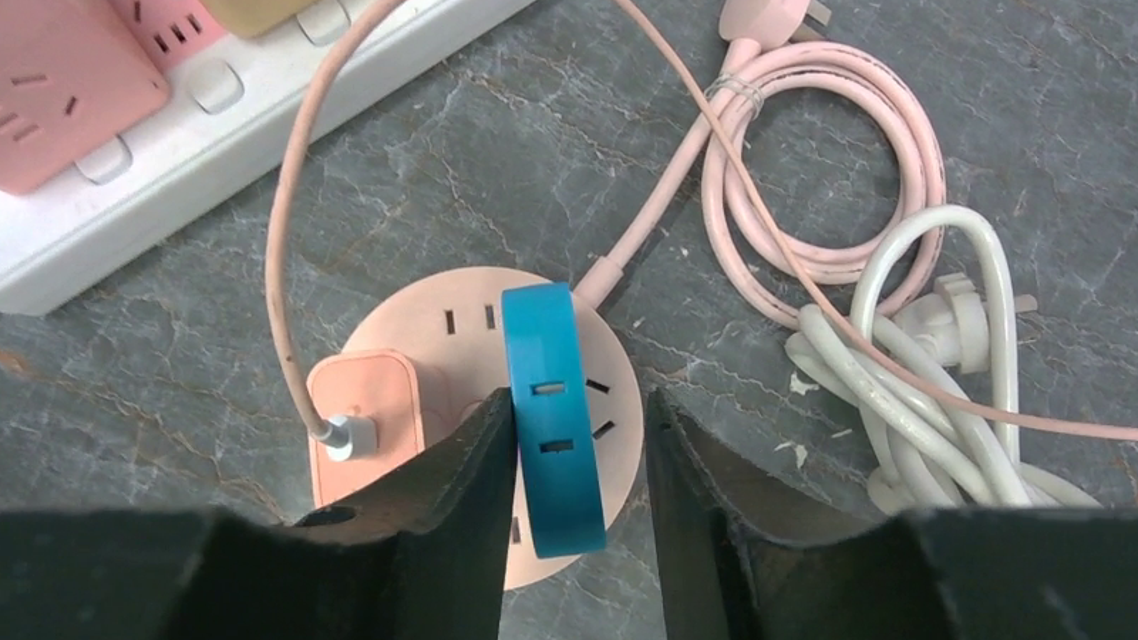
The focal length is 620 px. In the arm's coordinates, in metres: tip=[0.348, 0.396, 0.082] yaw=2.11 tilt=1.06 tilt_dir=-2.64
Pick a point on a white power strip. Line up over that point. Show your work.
White power strip: at (68, 232)
Going straight down, the gripper lands at: (580, 399)
Offset right in the picture ≈ -0.160 m
Offset up in the picture ≈ 0.055 m
Picture right, in the arm's axes = (cos(yaw), sin(yaw)) = (cos(2.11), sin(2.11)) = (-0.513, 0.858)
Picture up, in the arm's axes = (-sin(yaw), cos(yaw)) = (-0.858, -0.513)
Move = offset right × picture right + offset up × picture up = -0.160 × (-0.513, 0.858) + 0.055 × (-0.858, -0.513) = (0.035, -0.165) m
Goal = tip + move = (0.348, 0.396) + (0.035, -0.165) = (0.383, 0.231) m
Length of the move = √(0.035² + (-0.165)²) = 0.169 m
Lined up to begin with (within 0.02 m)? 0.169 ≥ 0.02, so no
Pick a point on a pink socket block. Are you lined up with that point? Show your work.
Pink socket block: at (77, 83)
Going straight down, the gripper lands at: (580, 399)
Offset right in the picture ≈ -0.143 m
Offset up in the picture ≈ 0.090 m
Picture right, in the arm's axes = (cos(yaw), sin(yaw)) = (cos(2.11), sin(2.11)) = (-0.513, 0.858)
Picture up, in the arm's axes = (-sin(yaw), cos(yaw)) = (-0.858, -0.513)
Move = offset right × picture right + offset up × picture up = -0.143 × (-0.513, 0.858) + 0.090 × (-0.858, -0.513) = (-0.004, -0.169) m
Goal = tip + move = (0.348, 0.396) + (-0.004, -0.169) = (0.344, 0.227) m
Length of the move = √((-0.004)² + (-0.169)²) = 0.169 m
Lined up (within 0.02 m)? 0.169 ≥ 0.02, so no
